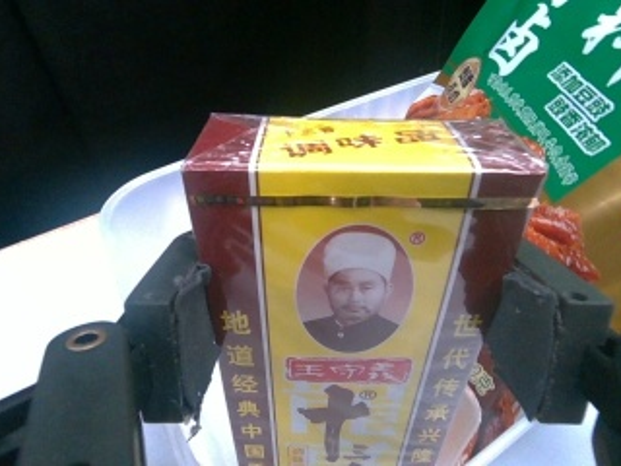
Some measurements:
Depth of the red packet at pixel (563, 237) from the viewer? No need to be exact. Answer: about 5 inches
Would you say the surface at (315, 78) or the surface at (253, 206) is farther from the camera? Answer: the surface at (315, 78)
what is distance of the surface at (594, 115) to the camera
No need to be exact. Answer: about 5 inches
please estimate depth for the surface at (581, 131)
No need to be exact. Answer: about 5 inches
